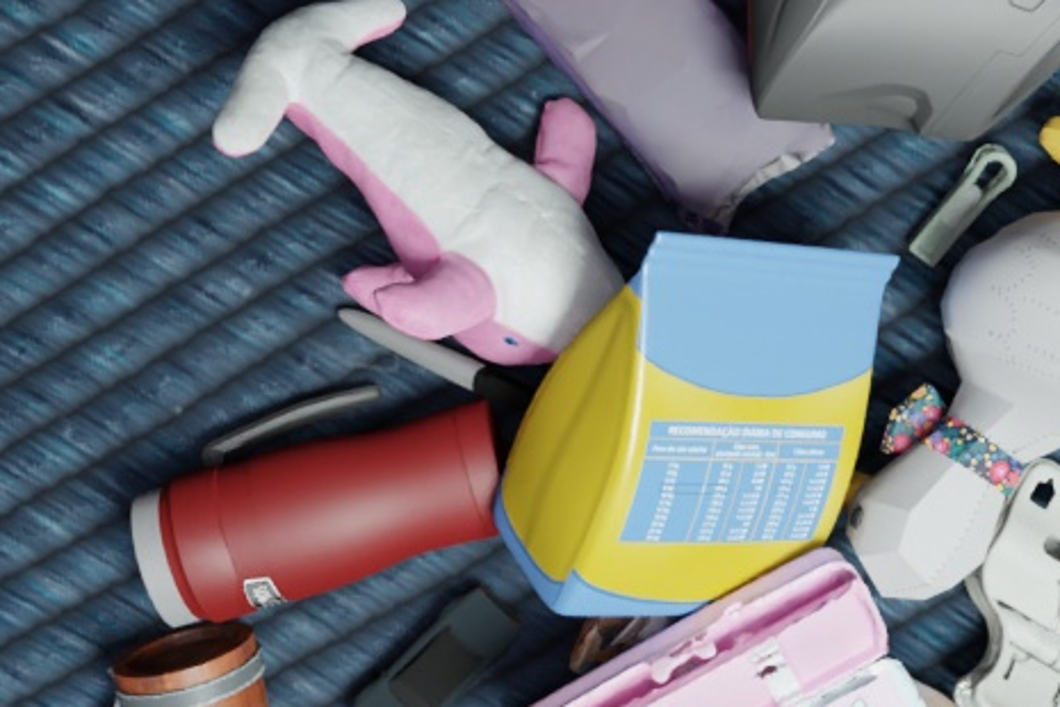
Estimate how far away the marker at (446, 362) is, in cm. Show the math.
Edge pixels: (337, 315), (529, 400)
True size across the view ≈ 11.5 cm
Apparent size = √((529 − 337)² + (400 − 315)²) = 210 px
Focal length ≈ 2090 px
Distance = focal length × true size / apparent size = 2090 × 11.5 / 210 = 114.5 cm
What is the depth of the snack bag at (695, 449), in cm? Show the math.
Edge pixels: (517, 431), (867, 428)
True size across the view ≈ 18.0 cm
Apparent size = √((867 − 517)² + (431 − 428)²) = 350 px
Distance = focal length × true size / apparent size = 2090 × 18.0 / 350 = 107.5 cm
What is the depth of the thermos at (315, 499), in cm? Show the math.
Edge pixels: (136, 561), (500, 471)
True size across the view ≈ 20.7 cm
Apparent size = √((500 − 136)² + (561 − 471)²) = 375 px
Distance = focal length × true size / apparent size = 2090 × 20.7 / 375 = 115.4 cm
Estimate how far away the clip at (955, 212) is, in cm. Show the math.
Edge pixels: (1008, 151), (911, 258)
True size across the view ≈ 7.9 cm
Apparent size = √((1008 − 911)² + (258 − 151)²) = 144 px
Distance = focal length × true size / apparent size = 2090 × 7.9 / 144 = 114.7 cm
